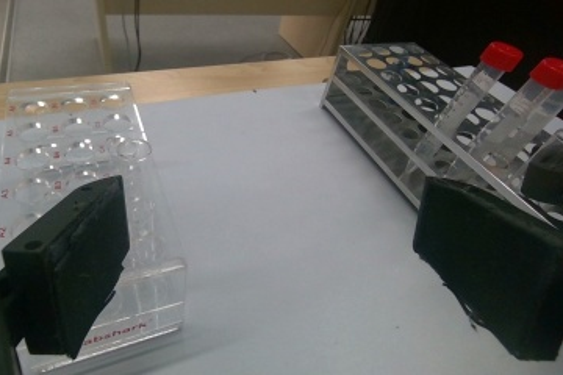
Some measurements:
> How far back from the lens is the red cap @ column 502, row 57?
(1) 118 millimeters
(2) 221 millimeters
(2) 221 millimeters
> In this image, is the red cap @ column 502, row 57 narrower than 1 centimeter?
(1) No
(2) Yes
(1) No
